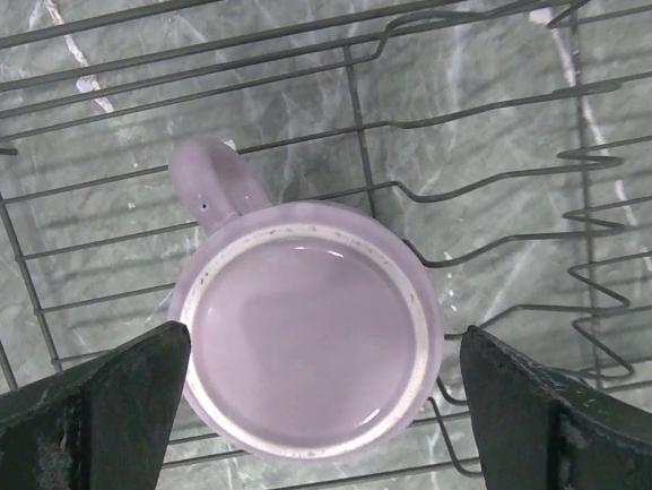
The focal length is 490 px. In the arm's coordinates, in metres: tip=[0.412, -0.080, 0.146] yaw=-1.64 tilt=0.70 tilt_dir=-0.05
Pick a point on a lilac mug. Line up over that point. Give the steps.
Lilac mug: pixel (305, 302)
Where the gripper would land: (326, 311)
Error right in the image ≈ -0.007 m
Error up in the image ≈ 0.004 m
Image right, in the arm's axes = (cos(yaw), sin(yaw)) = (cos(-1.64), sin(-1.64)) = (-0.069, -0.998)
Image up, in the arm's axes = (-sin(yaw), cos(yaw)) = (0.998, -0.069)
Move = error right × image right + error up × image up = -0.007 × (-0.069, -0.998) + 0.004 × (0.998, -0.069) = (0.004, 0.007) m
Target = tip + move = (0.412, -0.080) + (0.004, 0.007) = (0.416, -0.073) m
Length of the move = √(0.004² + 0.007²) = 0.008 m
Already lined up (within 0.02 m)? 0.008 < 0.02, so yes
